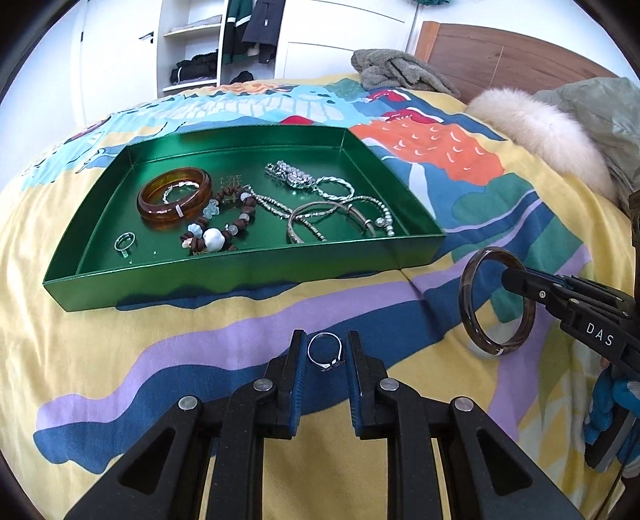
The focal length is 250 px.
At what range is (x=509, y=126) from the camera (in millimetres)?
279

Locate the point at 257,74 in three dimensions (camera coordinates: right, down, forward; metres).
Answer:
(-0.441, -1.293, 1.177)

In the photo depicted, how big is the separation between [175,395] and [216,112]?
47.4 centimetres

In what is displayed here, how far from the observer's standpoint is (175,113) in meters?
0.372

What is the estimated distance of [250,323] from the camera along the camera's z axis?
13.7 centimetres

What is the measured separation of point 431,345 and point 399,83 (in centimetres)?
73.2

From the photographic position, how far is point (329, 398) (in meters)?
0.117

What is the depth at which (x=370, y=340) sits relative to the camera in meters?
0.141

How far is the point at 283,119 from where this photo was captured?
339mm

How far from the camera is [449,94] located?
0.533 meters

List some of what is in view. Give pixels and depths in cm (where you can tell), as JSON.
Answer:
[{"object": "grey blanket", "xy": [400, 73], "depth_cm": 51.1}, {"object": "small ring", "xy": [124, 241]}, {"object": "fur-trimmed coat", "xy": [540, 131]}, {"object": "silver ring", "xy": [324, 352]}, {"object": "wooden headboard", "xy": [500, 55]}, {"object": "bead bracelet", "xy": [220, 228]}]

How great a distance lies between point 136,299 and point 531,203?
1.282 ft

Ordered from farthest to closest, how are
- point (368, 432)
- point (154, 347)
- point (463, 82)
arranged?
point (463, 82)
point (154, 347)
point (368, 432)

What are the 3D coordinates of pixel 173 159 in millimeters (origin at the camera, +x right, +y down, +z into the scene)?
(-190, -141, 241)

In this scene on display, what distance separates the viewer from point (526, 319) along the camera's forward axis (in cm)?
14.0

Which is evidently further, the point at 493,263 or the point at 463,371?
the point at 493,263

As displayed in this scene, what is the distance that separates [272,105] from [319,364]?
0.504 meters

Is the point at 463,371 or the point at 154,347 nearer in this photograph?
the point at 154,347
